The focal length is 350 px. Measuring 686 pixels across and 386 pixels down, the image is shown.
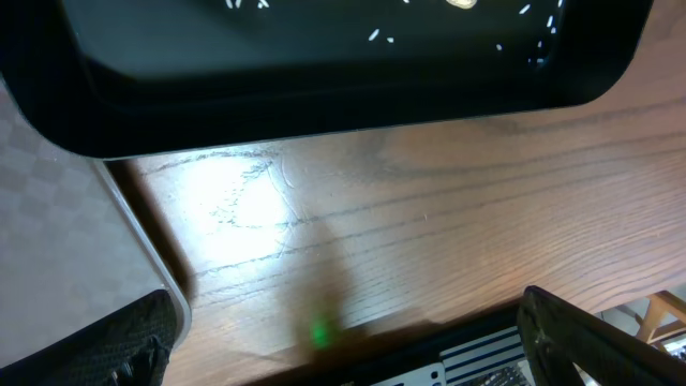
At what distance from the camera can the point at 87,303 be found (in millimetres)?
222

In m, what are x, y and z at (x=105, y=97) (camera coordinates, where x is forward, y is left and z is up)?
(0.168, 0.114, 0.046)

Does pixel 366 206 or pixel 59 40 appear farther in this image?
pixel 366 206

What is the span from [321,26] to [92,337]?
6.20 inches

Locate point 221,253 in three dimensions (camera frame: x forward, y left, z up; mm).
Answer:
(228, 78, -41)

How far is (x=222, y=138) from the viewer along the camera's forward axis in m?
0.158

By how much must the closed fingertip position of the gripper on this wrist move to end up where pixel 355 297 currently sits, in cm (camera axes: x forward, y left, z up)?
(17.9, -1.2, -4.9)

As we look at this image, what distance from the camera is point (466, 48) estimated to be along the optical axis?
0.193m

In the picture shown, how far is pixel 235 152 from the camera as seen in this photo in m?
0.198

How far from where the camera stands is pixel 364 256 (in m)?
0.256

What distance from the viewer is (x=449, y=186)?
0.241m

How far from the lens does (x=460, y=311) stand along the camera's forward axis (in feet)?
1.015

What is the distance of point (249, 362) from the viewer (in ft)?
0.933

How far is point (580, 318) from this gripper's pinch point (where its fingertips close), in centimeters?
5.6

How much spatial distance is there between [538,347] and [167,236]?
0.203 meters

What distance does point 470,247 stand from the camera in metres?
0.273

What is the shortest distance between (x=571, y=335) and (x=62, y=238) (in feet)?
0.797

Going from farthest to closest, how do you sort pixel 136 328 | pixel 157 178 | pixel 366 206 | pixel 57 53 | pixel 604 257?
1. pixel 604 257
2. pixel 366 206
3. pixel 157 178
4. pixel 57 53
5. pixel 136 328

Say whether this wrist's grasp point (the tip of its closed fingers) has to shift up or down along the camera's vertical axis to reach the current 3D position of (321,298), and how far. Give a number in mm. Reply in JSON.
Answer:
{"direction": "down", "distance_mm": 47}

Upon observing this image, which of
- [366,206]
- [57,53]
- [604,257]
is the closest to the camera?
[57,53]

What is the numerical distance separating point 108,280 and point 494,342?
1.012 ft

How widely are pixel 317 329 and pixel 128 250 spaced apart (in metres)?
0.153

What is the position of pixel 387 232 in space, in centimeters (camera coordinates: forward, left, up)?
(24.9, -3.4, -2.9)

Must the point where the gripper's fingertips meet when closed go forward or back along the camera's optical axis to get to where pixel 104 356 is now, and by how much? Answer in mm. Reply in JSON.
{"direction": "back", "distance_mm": 25}

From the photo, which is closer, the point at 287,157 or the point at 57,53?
the point at 57,53

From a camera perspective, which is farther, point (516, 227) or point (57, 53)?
point (516, 227)

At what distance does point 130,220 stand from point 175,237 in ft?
0.099
